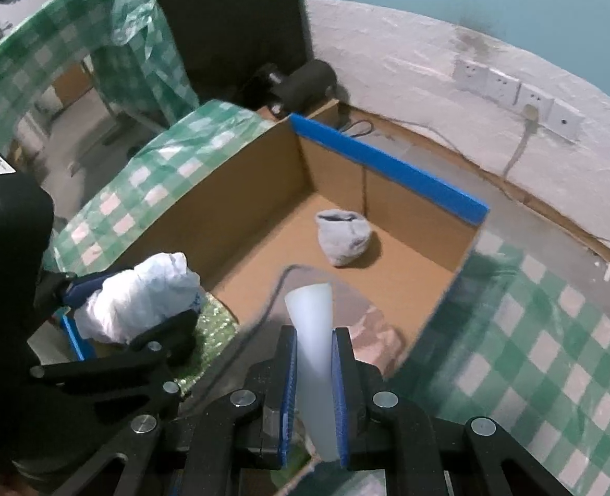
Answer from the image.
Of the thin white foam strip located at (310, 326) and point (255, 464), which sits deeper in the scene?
The thin white foam strip located at (310, 326) is further.
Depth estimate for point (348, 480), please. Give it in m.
About 0.217 m from the camera.
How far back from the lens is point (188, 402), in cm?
The depth is 23.2 cm.
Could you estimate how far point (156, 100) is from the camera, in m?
It's roughly 0.556 m from the lens.
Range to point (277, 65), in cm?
89.2 cm, roughly.
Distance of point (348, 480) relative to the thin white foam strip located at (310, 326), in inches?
7.8 in or so.
